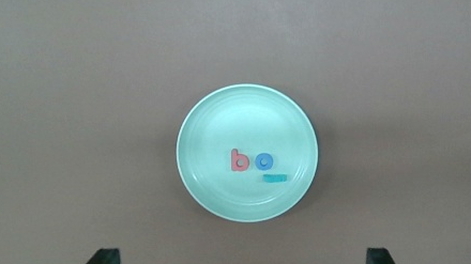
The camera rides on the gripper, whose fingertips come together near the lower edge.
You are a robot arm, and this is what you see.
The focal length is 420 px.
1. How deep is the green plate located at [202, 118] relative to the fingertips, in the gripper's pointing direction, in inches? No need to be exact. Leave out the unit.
17
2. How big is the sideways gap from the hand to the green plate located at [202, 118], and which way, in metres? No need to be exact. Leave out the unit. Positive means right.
-0.09
